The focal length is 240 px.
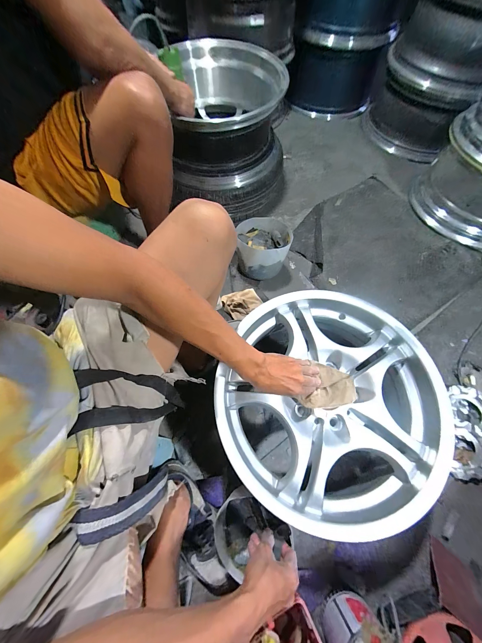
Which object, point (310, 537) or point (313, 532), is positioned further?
point (310, 537)

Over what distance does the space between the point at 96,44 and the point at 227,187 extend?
461mm

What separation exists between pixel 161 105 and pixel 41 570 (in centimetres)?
77.9

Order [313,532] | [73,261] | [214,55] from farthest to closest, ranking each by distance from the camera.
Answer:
[214,55] > [313,532] > [73,261]

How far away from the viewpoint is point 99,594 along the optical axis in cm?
29.1

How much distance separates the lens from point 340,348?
1.730 feet

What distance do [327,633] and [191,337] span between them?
0.607 meters

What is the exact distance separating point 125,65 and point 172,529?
87.2cm

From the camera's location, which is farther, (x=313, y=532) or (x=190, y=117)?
(x=190, y=117)

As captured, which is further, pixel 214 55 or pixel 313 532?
pixel 214 55

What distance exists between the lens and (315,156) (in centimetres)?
116.0

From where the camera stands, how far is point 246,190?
0.853 metres

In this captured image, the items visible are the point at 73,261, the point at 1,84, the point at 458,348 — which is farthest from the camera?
the point at 458,348

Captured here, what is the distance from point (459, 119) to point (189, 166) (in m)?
0.948

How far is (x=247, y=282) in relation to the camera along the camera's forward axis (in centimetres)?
83.4

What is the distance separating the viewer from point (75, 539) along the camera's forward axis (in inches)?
11.33

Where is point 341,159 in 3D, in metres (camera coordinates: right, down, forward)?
(0.466, -0.748, 1.098)

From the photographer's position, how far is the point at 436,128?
0.946m

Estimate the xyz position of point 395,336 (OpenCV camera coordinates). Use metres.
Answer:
(0.359, 0.035, 0.549)

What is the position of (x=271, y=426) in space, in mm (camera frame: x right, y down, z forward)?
(81, 279, 633)

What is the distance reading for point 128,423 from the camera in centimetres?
33.5

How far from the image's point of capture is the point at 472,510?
1.829 feet

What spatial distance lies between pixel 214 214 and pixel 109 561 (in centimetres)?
49.5
